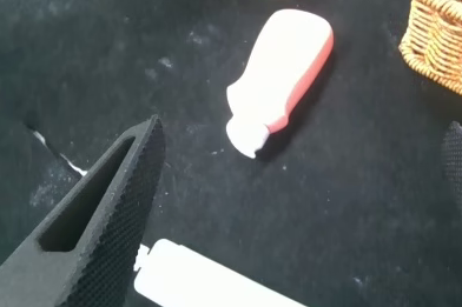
Does the pink squeeze tube measure less than 21 millimeters from side to side?
A: Yes B: No
Answer: B
Along whichever side is longest, how long is the pink squeeze tube?
A: 68 millimeters B: 114 millimeters C: 193 millimeters D: 40 millimeters
Answer: B
Depth estimate for the pink squeeze tube, please.
A: 278 millimeters B: 547 millimeters
Answer: A
